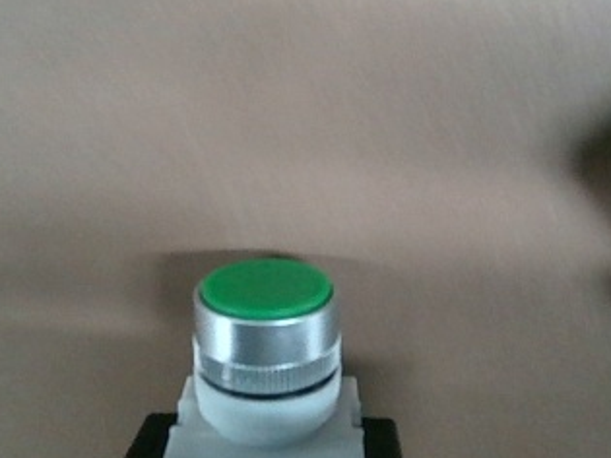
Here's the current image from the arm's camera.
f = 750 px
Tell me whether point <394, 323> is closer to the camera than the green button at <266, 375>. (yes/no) no
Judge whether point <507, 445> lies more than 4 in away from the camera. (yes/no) yes
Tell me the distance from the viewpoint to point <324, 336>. Somewhere near 0.137 m.
